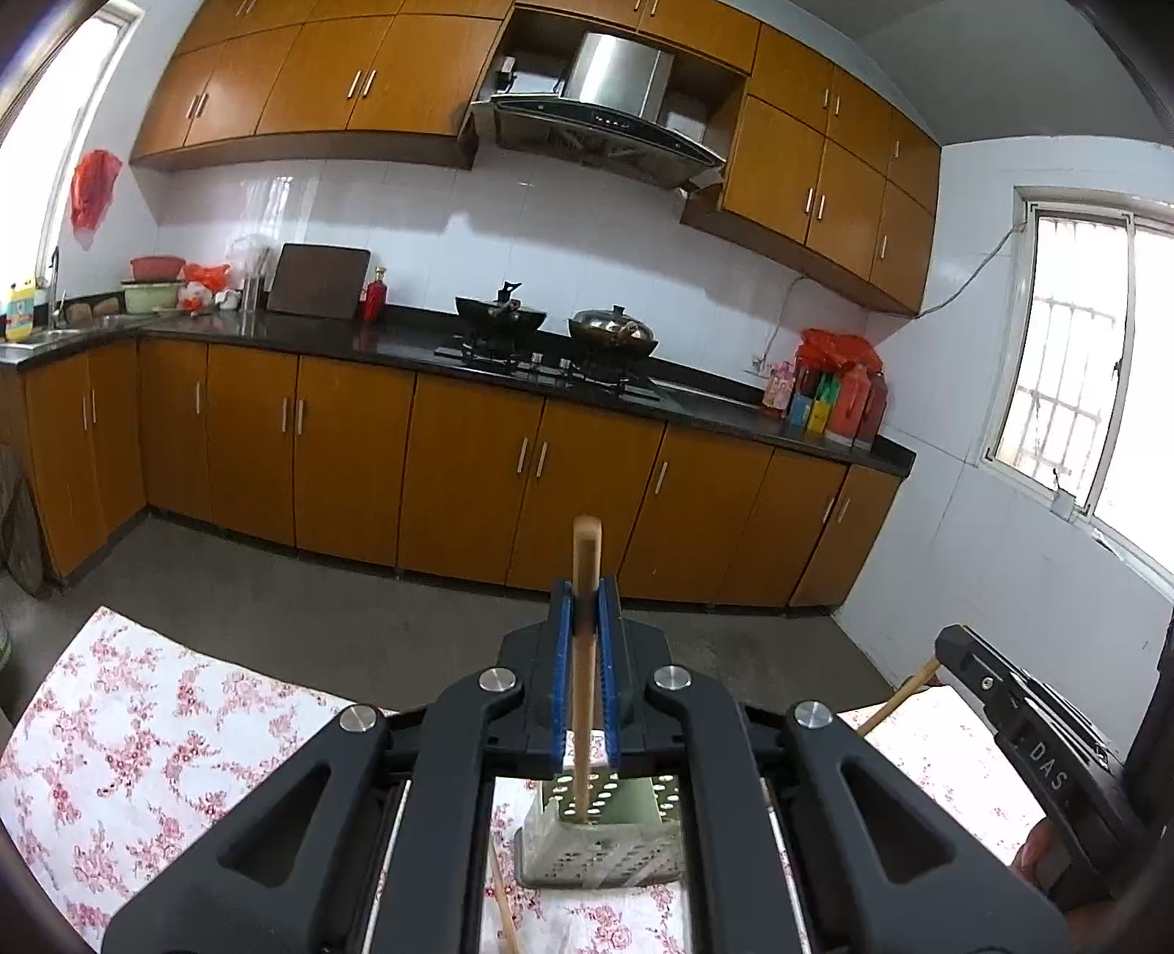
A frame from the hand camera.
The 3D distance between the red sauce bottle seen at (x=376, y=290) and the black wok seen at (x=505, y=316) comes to 0.64m.
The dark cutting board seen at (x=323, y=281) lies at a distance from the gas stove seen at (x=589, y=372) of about 1.14m.
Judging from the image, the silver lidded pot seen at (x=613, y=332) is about 0.30m long.
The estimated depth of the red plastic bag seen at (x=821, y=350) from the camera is 1.81m.
